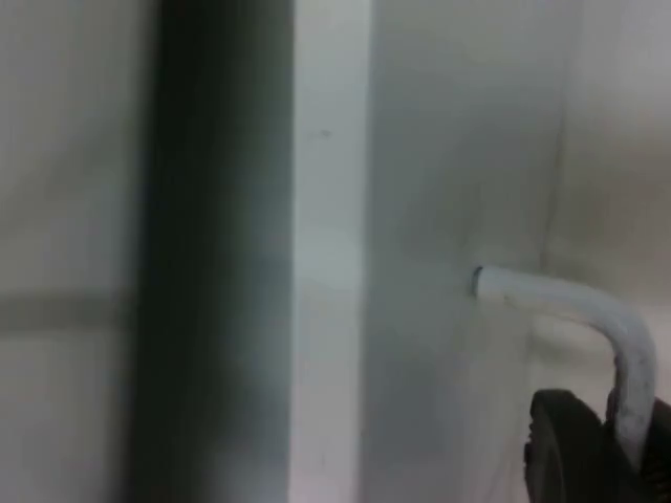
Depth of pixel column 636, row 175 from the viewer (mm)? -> 140 mm
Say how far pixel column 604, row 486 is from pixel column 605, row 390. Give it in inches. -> 2.8 in
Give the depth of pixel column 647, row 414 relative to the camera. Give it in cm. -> 10.5 cm
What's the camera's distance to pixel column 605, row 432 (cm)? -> 10.2 cm
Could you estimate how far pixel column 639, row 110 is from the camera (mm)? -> 138 mm
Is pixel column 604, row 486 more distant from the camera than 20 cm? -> nope
